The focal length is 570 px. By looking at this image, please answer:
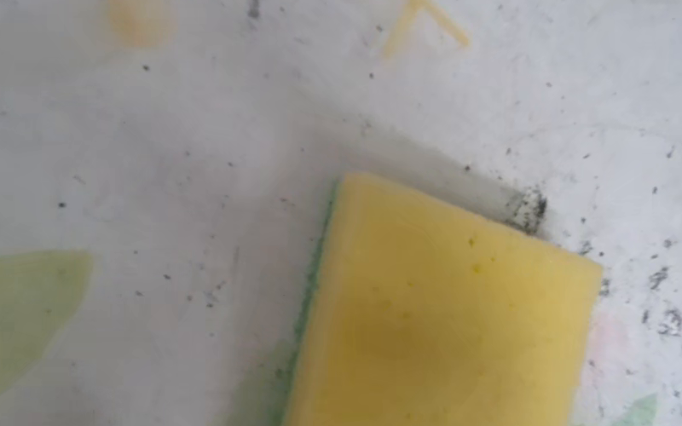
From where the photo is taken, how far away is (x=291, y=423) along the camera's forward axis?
115 millimetres

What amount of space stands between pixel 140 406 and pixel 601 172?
0.442ft

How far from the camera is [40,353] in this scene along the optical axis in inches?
4.62

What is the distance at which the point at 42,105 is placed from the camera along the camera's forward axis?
0.119 m

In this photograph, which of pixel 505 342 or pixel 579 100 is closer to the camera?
pixel 505 342

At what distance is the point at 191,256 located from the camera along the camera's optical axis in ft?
0.416

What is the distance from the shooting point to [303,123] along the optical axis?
0.443 ft

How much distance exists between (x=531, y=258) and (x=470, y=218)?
0.78 inches

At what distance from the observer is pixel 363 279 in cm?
11.7

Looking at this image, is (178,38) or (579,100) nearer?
(178,38)

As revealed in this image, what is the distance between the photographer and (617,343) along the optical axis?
166 mm

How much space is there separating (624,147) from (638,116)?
11 mm

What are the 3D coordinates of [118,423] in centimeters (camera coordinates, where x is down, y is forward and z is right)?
(4.0, 12.1, -4.4)

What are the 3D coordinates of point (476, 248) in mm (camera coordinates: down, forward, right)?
(8, 126, 31)

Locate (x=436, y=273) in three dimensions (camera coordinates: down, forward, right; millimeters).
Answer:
(12, 122, 21)

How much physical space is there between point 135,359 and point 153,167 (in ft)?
0.120

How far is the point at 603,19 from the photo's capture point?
0.541 ft

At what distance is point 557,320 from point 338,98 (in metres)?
0.072

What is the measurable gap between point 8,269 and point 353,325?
0.064 metres

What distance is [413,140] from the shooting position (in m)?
0.144

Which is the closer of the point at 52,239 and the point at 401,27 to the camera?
the point at 52,239
